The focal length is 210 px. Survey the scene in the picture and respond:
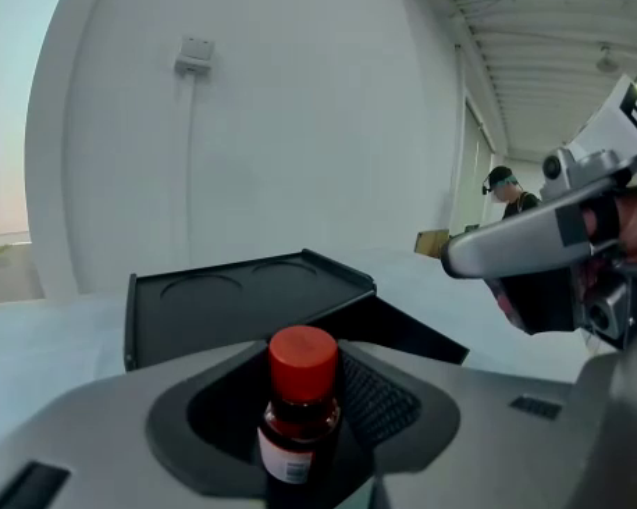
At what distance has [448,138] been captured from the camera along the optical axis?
1400mm

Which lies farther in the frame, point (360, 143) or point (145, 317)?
point (360, 143)

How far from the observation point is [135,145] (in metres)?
0.318

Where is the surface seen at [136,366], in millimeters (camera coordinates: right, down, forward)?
(-108, 71, 93)

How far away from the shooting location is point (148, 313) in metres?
0.143

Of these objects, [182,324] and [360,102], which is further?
[360,102]

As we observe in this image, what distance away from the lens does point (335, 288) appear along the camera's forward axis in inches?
9.71

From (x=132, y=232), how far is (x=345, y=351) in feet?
1.703

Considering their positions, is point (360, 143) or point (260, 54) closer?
point (260, 54)

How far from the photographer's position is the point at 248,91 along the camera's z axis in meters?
0.438

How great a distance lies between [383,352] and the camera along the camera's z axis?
0.283 feet

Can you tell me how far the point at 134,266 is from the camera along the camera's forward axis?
38.8cm

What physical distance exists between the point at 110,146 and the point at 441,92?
185.8cm

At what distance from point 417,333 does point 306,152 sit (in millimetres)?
592

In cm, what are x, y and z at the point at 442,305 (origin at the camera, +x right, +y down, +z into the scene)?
(23.5, 9.7, 36.9)

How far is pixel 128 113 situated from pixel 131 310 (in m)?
0.453

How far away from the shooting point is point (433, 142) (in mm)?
1213

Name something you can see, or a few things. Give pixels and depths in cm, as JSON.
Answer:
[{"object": "red cap", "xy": [305, 367], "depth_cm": 8.1}, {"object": "white wall", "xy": [264, 95], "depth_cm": 46.9}]
